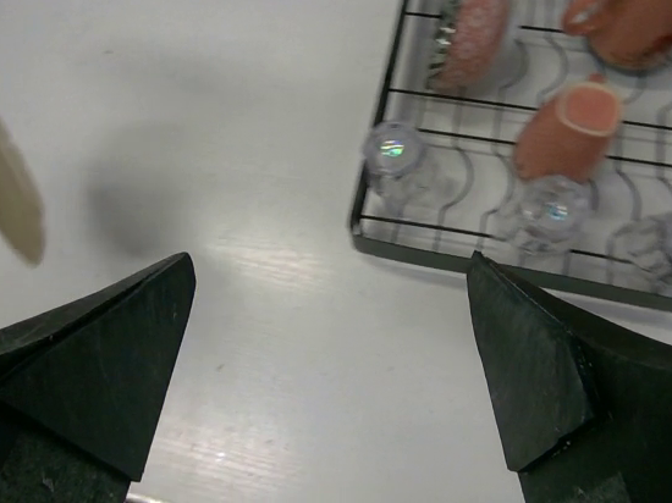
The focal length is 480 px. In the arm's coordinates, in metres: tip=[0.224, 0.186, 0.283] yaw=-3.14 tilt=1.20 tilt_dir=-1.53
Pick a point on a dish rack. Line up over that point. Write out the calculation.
Dish rack: at (666, 164)
Going straight down, the gripper lands at: (373, 331)
Offset right in the picture ≈ 0.261 m
Offset up in the picture ≈ 0.141 m
Picture right, in the arm's axes = (cos(yaw), sin(yaw)) = (cos(-3.14), sin(-3.14)) = (-1.000, -0.002)
Picture up, in the arm's axes = (-sin(yaw), cos(yaw)) = (0.002, -1.000)
Move = offset right × picture right + offset up × picture up = 0.261 × (-1.000, -0.002) + 0.141 × (0.002, -1.000) = (-0.261, -0.142) m
Goal = tip + move = (0.224, 0.186) + (-0.261, -0.142) = (-0.037, 0.044) m
Distance to move = √((-0.261)² + (-0.142)²) = 0.297 m
Lined up to begin with (within 0.02 m)? 0.297 ≥ 0.02, so no
